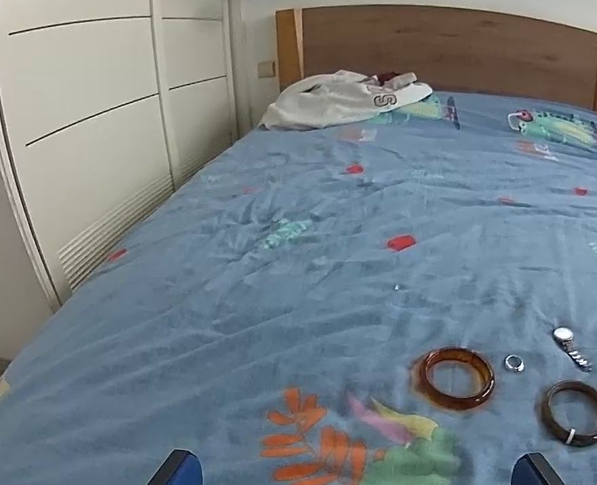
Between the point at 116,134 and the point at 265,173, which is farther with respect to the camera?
the point at 116,134

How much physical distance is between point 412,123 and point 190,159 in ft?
2.909

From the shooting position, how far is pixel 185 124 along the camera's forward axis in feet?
5.333

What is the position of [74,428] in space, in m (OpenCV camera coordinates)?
(-0.251, 0.182, 0.374)

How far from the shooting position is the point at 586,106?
1.513 metres

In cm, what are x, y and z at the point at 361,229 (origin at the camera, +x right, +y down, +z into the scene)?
(10.1, -2.2, 67.0)

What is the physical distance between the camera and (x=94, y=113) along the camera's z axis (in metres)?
1.093

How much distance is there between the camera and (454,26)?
158.2 cm

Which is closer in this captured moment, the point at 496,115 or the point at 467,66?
the point at 496,115

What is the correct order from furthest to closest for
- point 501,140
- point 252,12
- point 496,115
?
point 252,12
point 496,115
point 501,140

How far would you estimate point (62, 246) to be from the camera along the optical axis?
1.008 metres

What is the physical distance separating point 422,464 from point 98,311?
502 millimetres

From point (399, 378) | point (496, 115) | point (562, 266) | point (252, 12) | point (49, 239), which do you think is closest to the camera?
point (399, 378)

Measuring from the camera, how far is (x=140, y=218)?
136.5 cm

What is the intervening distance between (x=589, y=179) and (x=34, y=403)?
126.0cm

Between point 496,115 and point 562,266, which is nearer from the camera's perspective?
point 562,266

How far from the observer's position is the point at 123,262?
2.309ft

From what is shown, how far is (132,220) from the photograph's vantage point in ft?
4.341

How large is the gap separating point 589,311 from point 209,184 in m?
0.842

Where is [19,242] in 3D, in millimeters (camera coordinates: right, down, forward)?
(-689, -44, 870)

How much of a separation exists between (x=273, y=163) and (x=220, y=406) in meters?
0.782

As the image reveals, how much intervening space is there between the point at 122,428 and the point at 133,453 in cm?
3.7

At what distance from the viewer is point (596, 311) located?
431 millimetres
